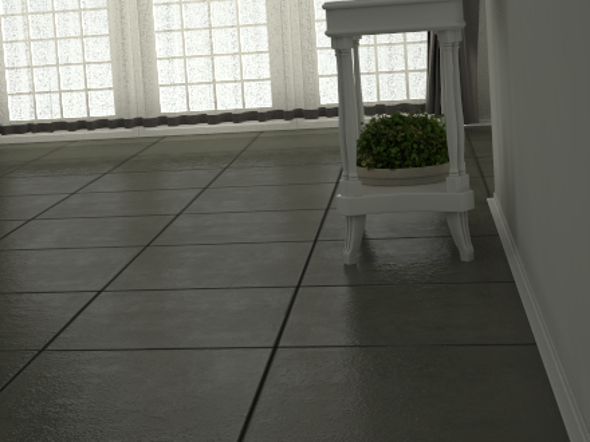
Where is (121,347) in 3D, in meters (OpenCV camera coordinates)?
(-0.43, 0.31, 2.93)

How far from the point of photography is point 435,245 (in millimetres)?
3880

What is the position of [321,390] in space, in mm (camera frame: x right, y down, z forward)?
(52, 356, 2565)

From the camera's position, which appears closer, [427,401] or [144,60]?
[427,401]

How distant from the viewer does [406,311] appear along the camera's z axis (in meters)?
3.14

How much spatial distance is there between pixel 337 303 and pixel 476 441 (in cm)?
103

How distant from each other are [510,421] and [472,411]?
84 mm

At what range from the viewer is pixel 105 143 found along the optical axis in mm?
7165

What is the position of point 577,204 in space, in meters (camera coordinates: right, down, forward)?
(0.50, -0.03, 2.16)

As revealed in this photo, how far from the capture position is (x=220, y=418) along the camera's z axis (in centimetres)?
242

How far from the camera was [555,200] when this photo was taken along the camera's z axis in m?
2.50

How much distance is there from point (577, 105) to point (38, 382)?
53.5 inches

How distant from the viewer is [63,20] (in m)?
6.95

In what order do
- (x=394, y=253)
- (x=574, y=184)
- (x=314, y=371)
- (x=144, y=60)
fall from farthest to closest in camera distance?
1. (x=144, y=60)
2. (x=394, y=253)
3. (x=314, y=371)
4. (x=574, y=184)

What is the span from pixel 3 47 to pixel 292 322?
4.52 metres

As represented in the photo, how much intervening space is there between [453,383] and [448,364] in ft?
0.41

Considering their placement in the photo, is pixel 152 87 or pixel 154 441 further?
pixel 152 87

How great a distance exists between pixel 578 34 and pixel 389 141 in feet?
5.95

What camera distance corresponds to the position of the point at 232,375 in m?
2.69

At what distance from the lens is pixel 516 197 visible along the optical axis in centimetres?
353

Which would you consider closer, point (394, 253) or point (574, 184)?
point (574, 184)

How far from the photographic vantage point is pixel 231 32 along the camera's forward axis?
6.86 metres

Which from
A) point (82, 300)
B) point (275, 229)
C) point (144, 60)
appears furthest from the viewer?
point (144, 60)
